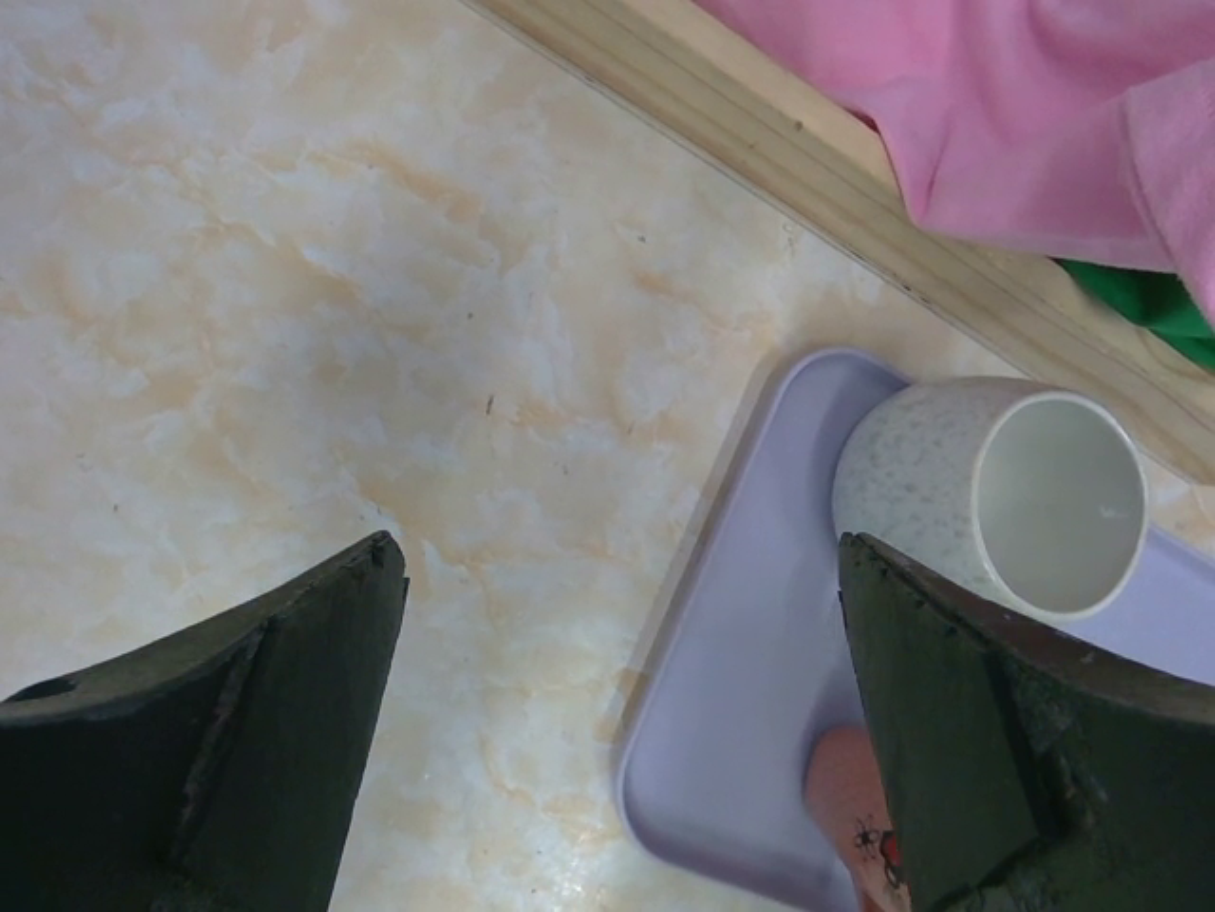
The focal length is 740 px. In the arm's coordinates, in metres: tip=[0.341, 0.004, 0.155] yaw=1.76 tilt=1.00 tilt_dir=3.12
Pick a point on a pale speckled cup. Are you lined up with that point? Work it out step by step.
Pale speckled cup: pixel (1007, 483)
Spot straight below the gripper: (517, 541)
Offset right in the picture ≈ 0.194 m
Offset up in the picture ≈ 0.021 m
Picture right, in the arm's axes = (cos(yaw), sin(yaw)) = (cos(1.76), sin(1.76)) = (-0.188, 0.982)
Picture up, in the arm's axes = (-sin(yaw), cos(yaw)) = (-0.982, -0.188)
Move = offset right × picture right + offset up × picture up = 0.194 × (-0.188, 0.982) + 0.021 × (-0.982, -0.188) = (-0.057, 0.187) m
Target = tip + move = (0.341, 0.004) + (-0.057, 0.187) = (0.284, 0.191) m
Length of the move = √((-0.057)² + 0.187²) = 0.195 m
Lined up (within 0.02 m)? 0.195 ≥ 0.02, so no
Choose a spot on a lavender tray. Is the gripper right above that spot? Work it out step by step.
Lavender tray: pixel (752, 669)
Spot straight below the gripper: (517, 541)
Offset right in the picture ≈ 0.098 m
Offset up in the picture ≈ -0.054 m
Picture right, in the arm's axes = (cos(yaw), sin(yaw)) = (cos(1.76), sin(1.76)) = (-0.188, 0.982)
Picture up, in the arm's axes = (-sin(yaw), cos(yaw)) = (-0.982, -0.188)
Move = offset right × picture right + offset up × picture up = 0.098 × (-0.188, 0.982) + (-0.054) × (-0.982, -0.188) = (0.035, 0.106) m
Target = tip + move = (0.341, 0.004) + (0.035, 0.106) = (0.376, 0.110) m
Length of the move = √(0.035² + 0.106²) = 0.112 m
Lined up (within 0.02 m)? 0.112 ≥ 0.02, so no
